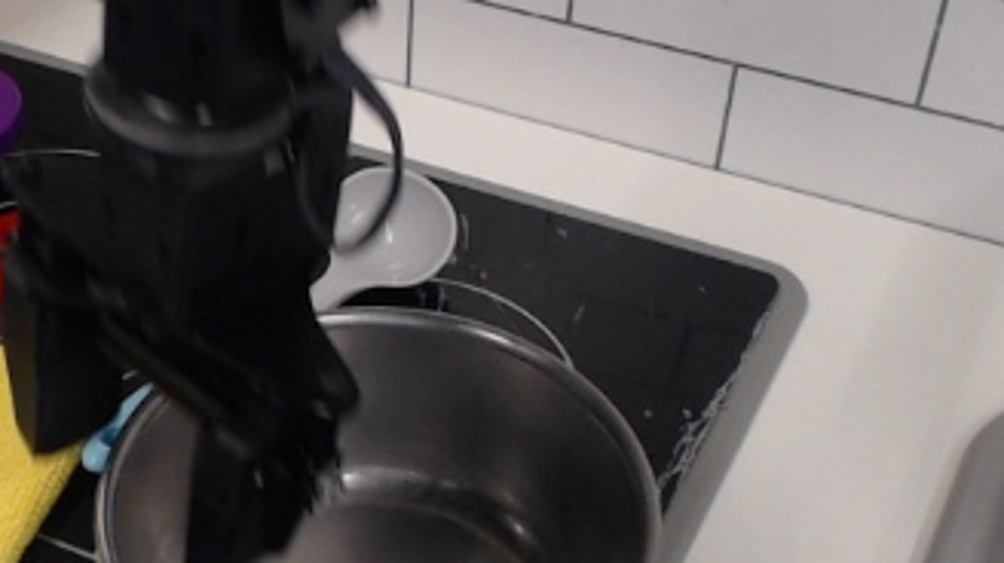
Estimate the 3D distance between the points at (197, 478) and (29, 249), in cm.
6.6
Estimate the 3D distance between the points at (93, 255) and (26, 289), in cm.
2.6
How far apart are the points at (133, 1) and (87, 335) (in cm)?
10.7
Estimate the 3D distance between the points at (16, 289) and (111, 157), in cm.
5.4
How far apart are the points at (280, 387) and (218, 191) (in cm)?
4.0
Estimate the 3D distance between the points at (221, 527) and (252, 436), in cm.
2.6
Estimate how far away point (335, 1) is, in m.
0.345
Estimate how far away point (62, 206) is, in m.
0.395
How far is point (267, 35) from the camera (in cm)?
34.0
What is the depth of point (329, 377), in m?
0.363
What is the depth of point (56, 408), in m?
0.433
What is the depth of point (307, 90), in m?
0.360
